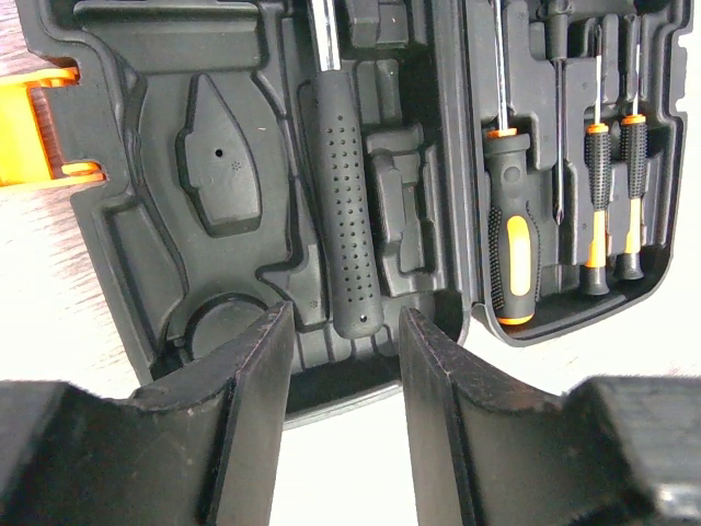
[INFO] distance between the hammer seen at (342, 208) and the screwdrivers seen at (509, 252): 8.6 centimetres
[INFO] distance between the spot at pixel (333, 412) and the spot at pixel (345, 494): 8.2 centimetres
[INFO] distance between the spot at pixel (421, 229) and the spot at pixel (275, 269): 6.8 centimetres
[INFO] distance between the spot at pixel (256, 179) and the spot at pixel (173, 290): 5.2 centimetres
[INFO] the spot at pixel (333, 412) observed depth: 18.3 centimetres
[INFO] the screwdrivers seen at (509, 252) depth: 20.6 centimetres
[INFO] the hammer seen at (342, 208) depth estimate: 17.8 centimetres
